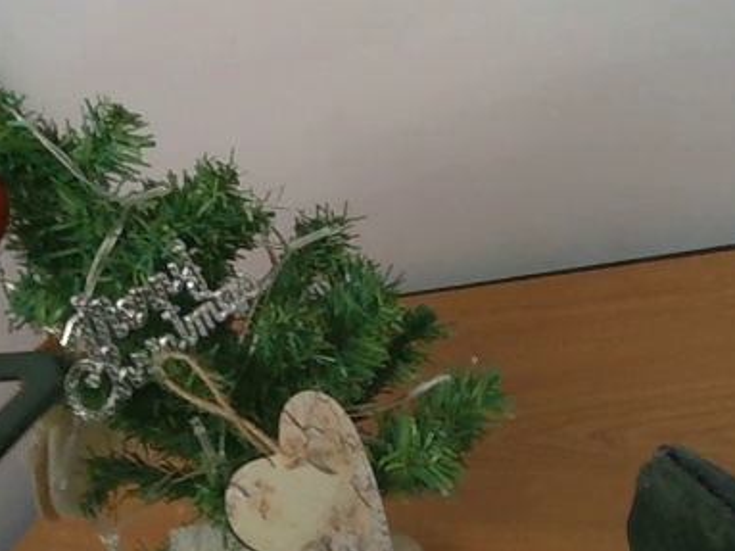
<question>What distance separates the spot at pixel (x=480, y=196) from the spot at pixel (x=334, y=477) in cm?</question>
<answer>46.8cm</answer>
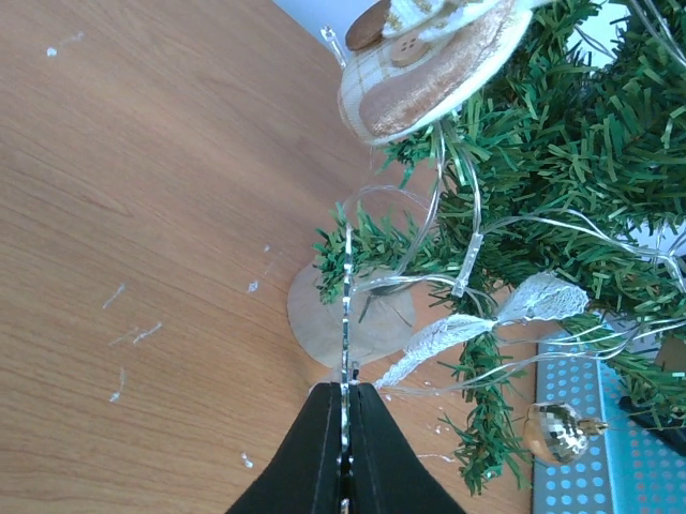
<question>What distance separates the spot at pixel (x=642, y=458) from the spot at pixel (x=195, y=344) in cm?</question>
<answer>60.9cm</answer>
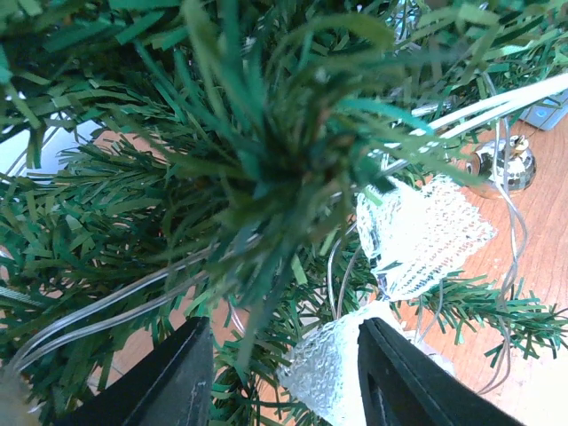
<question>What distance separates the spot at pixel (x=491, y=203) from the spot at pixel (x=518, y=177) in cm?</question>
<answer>15.6cm</answer>
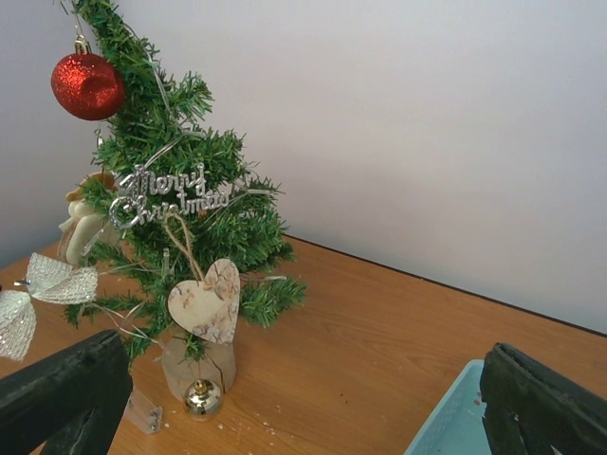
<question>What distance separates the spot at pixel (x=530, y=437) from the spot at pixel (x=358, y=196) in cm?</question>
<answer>66.0cm</answer>
